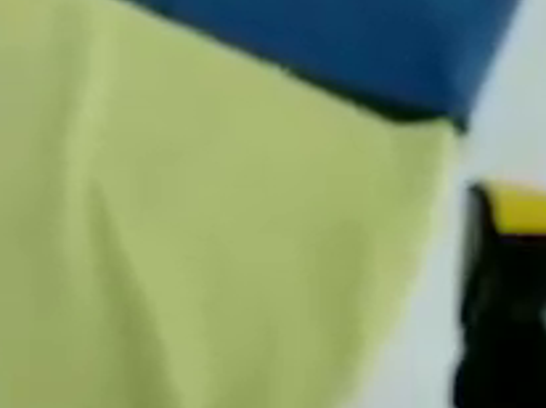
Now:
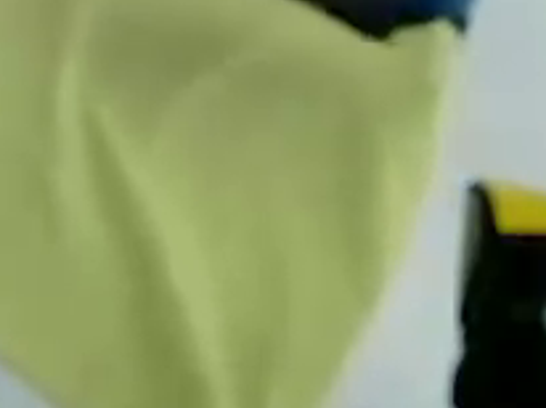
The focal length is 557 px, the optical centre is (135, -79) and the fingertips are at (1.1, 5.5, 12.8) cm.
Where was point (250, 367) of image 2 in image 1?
out of view
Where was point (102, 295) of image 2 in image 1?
[94, 357]
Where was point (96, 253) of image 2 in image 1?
[91, 315]
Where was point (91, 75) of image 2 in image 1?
[95, 147]
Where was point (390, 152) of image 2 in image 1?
[383, 243]
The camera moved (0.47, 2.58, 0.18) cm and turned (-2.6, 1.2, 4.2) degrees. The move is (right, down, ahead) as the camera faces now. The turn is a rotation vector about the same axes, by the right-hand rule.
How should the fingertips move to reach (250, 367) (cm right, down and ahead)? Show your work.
In image 1: out of view, so can't triangulate
Estimated depth ≈ 14.2 cm
Right of the camera ≈ 3.9 cm
Down from the camera ≈ 15.3 cm
Offset = (right, down, depth) − fingertips = (3.9, 15.3, 14.2) − (1.1, 5.5, 12.8) = (2.8, 9.8, 1.4) cm
Between the fingers? no
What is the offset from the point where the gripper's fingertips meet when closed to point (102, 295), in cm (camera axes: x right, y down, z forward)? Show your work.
In image 1: (94, 357)
Lens distortion: too large to triangulate
Estimated depth ≈ 17.3 cm
Right of the camera ≈ -1.2 cm
Down from the camera ≈ 13.9 cm
Offset = (right, down, depth) − fingertips = (-1.2, 13.9, 17.3) − (1.1, 5.5, 12.8) = (-2.3, 8.4, 4.5) cm
Between the fingers? no
